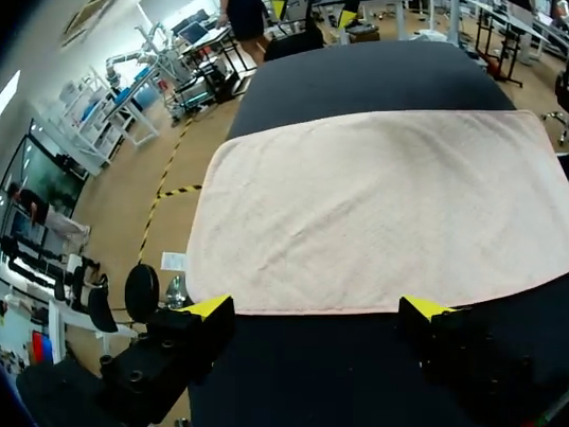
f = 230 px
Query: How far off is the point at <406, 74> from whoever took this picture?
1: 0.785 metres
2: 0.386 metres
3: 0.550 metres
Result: 2: 0.386 metres
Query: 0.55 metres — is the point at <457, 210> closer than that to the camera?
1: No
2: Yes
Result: 2: Yes
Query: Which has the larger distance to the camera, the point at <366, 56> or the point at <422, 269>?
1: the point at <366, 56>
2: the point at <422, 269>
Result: 1: the point at <366, 56>
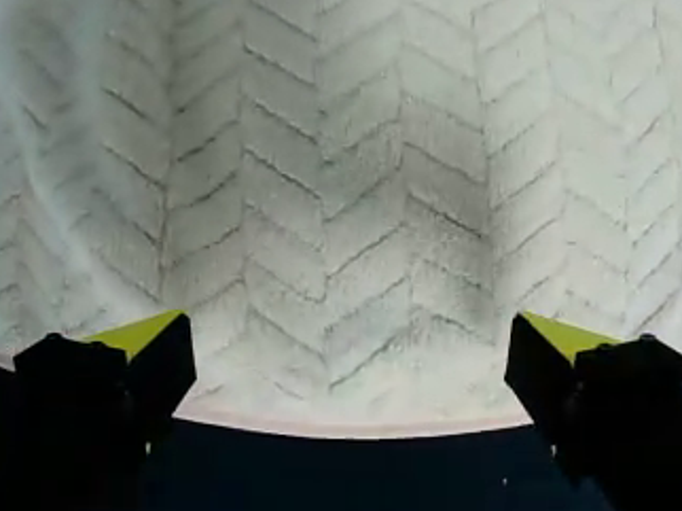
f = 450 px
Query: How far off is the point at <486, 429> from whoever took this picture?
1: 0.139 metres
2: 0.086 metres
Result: 1: 0.139 metres
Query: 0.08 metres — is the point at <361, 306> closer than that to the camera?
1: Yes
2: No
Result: 2: No
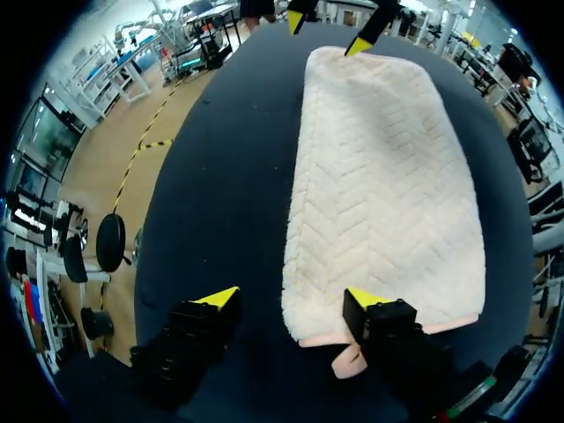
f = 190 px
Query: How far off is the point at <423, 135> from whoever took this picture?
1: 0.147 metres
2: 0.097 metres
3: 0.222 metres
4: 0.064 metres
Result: 1: 0.147 metres
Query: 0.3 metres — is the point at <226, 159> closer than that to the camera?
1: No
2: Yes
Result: 2: Yes
